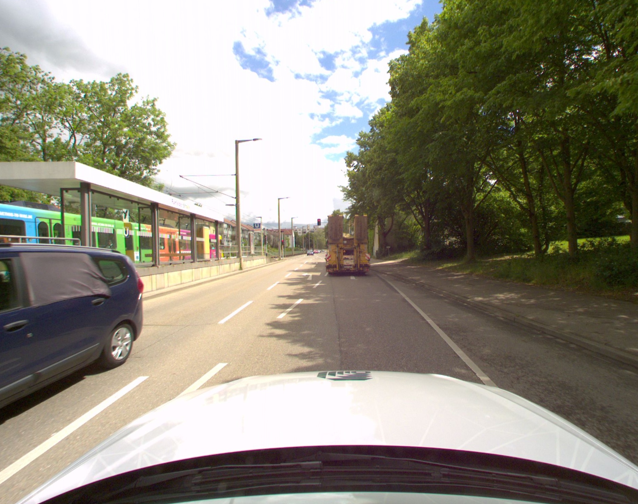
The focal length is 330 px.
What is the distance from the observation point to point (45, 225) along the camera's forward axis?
14.6 m

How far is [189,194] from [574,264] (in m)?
23.2

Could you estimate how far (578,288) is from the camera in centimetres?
873

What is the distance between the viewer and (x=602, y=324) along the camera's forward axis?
5.41 metres

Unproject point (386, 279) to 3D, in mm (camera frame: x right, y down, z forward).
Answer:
(3537, 1385, 16677)

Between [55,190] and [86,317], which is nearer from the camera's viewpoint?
[86,317]

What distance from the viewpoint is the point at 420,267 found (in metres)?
21.7

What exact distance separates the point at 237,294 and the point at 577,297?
1025 centimetres

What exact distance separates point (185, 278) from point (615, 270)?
1519cm

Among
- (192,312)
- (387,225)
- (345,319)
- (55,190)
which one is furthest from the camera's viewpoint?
(387,225)

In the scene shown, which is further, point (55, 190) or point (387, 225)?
point (387, 225)

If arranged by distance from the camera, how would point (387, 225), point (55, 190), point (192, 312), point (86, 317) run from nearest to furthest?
point (86, 317) → point (192, 312) → point (55, 190) → point (387, 225)

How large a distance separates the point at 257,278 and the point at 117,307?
536 inches

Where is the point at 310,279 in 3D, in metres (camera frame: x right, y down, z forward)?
(-0.41, 1.43, 17.63)

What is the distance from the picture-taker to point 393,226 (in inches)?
1616

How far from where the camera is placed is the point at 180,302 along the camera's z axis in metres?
10.0

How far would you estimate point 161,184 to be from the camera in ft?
101

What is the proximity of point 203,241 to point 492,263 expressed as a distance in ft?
50.7

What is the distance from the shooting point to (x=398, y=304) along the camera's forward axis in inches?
356

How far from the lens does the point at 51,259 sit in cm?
376

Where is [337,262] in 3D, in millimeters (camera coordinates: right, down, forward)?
(1226, 653, 20645)

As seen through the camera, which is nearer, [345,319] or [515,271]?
[345,319]

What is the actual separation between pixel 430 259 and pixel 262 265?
629 inches
